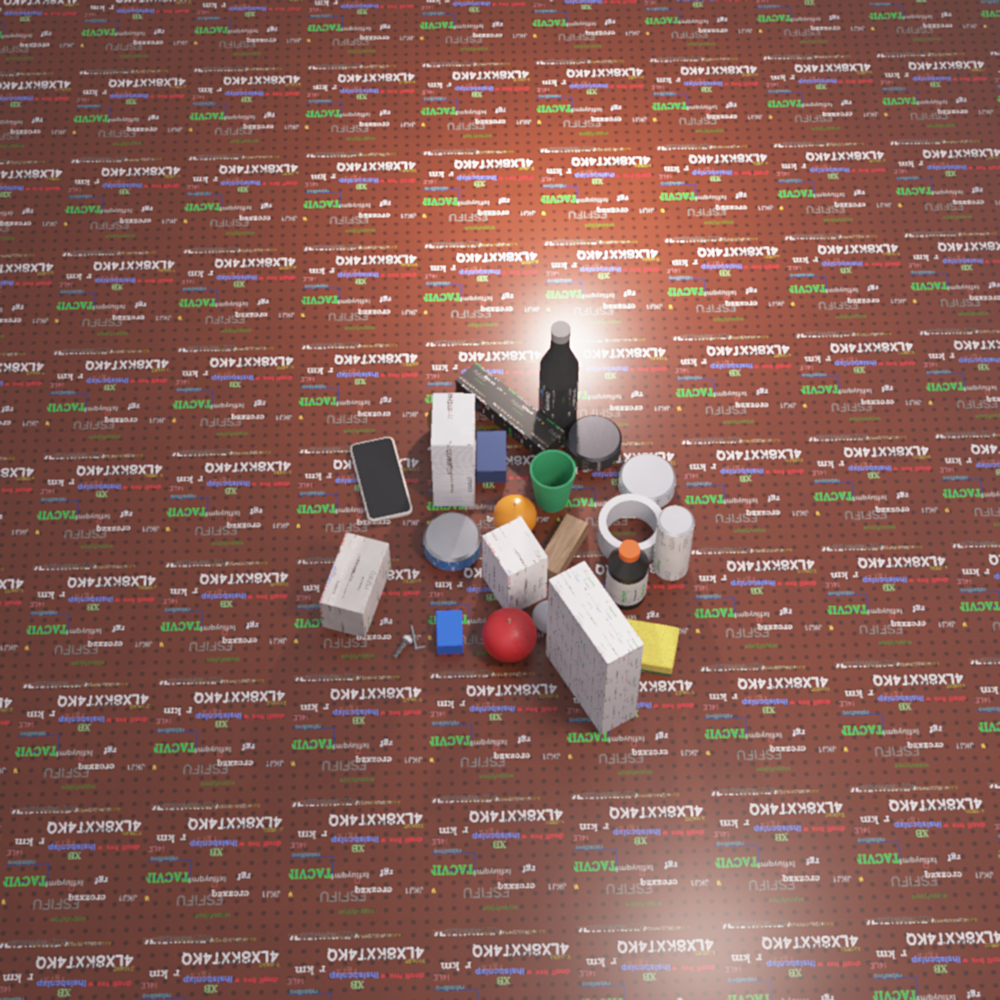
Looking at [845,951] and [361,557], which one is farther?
[361,557]

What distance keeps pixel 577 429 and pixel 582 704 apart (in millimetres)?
452

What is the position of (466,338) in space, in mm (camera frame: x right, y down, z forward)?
(-53, -255, 3560)

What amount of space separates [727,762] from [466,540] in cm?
50.5

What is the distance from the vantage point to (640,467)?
339.2 centimetres

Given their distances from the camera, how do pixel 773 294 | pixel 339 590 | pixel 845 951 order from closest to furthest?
1. pixel 845 951
2. pixel 339 590
3. pixel 773 294

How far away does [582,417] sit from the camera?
344.2 cm

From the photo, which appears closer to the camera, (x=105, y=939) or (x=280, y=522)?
(x=105, y=939)

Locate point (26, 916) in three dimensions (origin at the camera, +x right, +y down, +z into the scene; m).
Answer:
(-0.642, 0.565, 3.058)

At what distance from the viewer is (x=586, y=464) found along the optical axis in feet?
11.193

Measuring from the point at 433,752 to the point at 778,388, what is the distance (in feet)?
2.674

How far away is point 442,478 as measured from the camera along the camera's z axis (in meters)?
3.330

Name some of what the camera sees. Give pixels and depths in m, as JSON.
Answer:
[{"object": "can", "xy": [594, 443], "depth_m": 3.415}, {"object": "cup", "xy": [552, 479], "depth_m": 3.400}]

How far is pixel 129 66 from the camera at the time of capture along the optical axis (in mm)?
3859

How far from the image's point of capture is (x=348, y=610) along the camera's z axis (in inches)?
126.85

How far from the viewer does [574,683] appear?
3202 mm

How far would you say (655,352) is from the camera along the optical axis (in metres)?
3.546

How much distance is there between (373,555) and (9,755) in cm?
58.7
